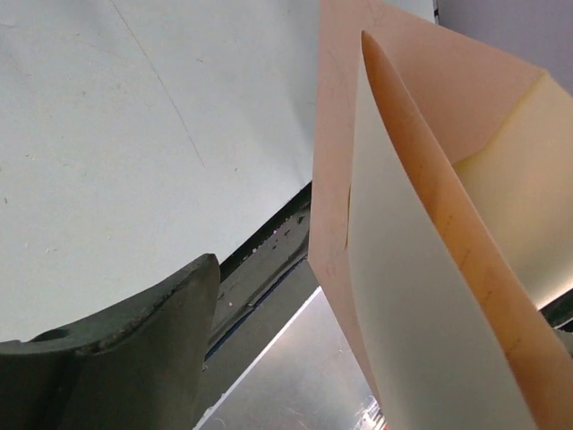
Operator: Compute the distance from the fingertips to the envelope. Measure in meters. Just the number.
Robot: 0.083
